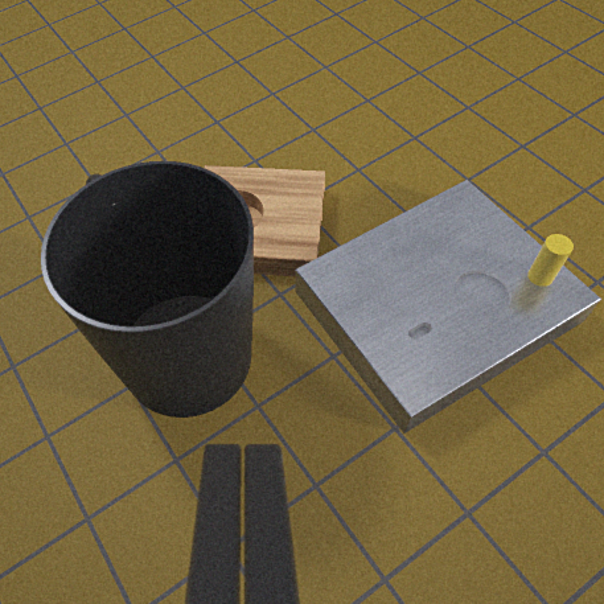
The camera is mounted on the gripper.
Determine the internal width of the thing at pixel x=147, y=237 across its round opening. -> About 84 mm.
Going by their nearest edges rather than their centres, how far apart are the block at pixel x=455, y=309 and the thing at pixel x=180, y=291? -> About 36 mm.
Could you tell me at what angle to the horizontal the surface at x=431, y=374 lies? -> About 0 degrees.
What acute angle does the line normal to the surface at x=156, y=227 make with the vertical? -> About 86 degrees.
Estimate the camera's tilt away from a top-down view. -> About 32 degrees.
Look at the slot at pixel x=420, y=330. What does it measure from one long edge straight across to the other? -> About 6 mm.
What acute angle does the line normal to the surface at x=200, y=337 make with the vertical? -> About 86 degrees.
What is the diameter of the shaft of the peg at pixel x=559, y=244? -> About 13 mm.
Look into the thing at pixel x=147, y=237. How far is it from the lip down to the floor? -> About 99 mm.
